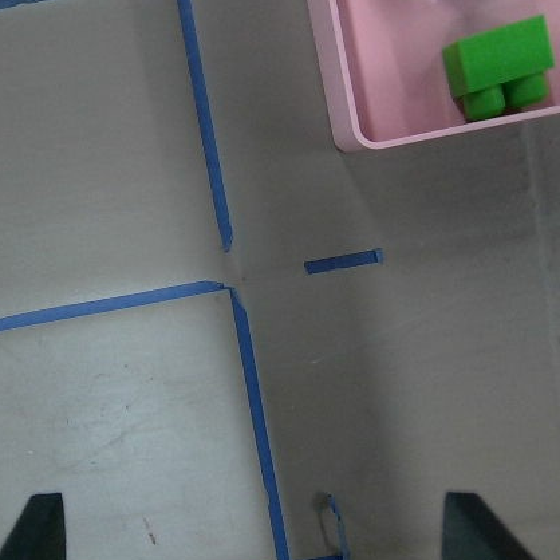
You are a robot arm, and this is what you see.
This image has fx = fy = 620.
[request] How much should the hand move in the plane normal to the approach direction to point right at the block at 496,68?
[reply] 18.7 centimeters to the right / 17.4 centimeters up
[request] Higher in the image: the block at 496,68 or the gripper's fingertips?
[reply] the block at 496,68
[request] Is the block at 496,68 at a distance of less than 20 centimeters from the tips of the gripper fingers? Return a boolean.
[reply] false
